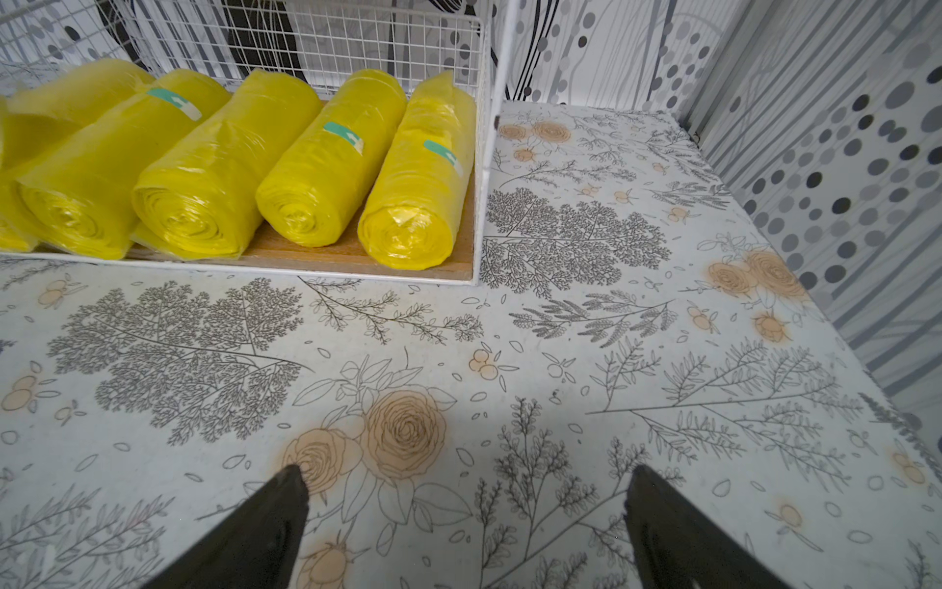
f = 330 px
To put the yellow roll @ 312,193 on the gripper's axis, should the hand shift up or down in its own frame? up
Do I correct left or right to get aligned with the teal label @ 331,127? left
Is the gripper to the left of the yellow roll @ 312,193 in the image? No.
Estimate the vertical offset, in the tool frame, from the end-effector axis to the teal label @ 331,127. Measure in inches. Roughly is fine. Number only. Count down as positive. -3
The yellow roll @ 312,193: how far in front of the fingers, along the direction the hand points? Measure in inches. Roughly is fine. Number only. 4
